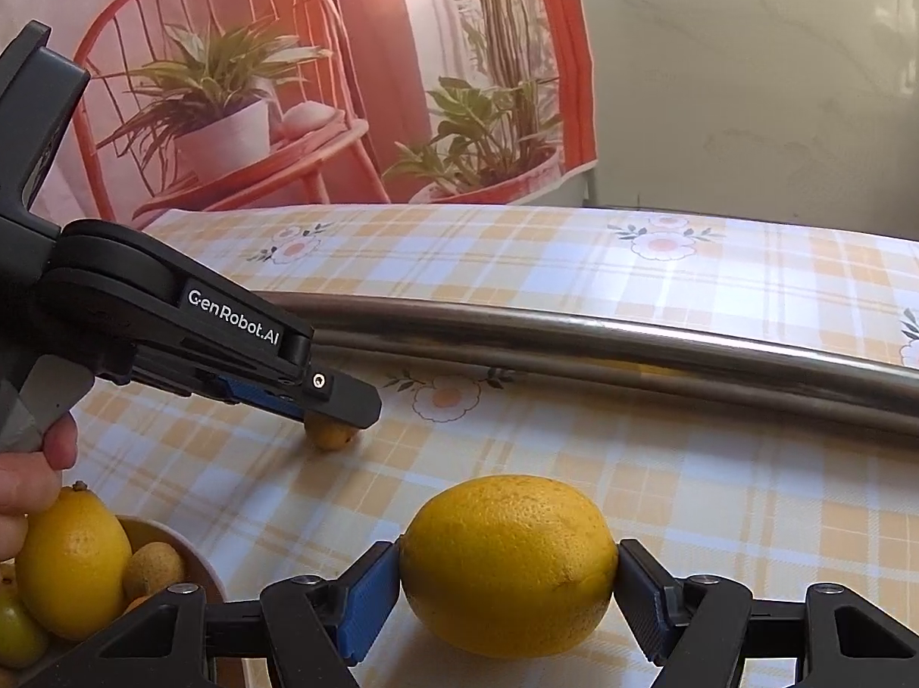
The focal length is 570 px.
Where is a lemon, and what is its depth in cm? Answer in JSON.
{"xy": [504, 562], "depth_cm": 12.0}
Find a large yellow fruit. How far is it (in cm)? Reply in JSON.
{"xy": [76, 552], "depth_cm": 16.2}
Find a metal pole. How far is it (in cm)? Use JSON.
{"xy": [854, 392], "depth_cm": 19.1}
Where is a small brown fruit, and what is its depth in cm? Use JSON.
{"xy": [155, 566], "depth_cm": 17.7}
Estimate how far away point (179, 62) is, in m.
0.544
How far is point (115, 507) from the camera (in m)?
0.244
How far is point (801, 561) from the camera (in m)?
0.172
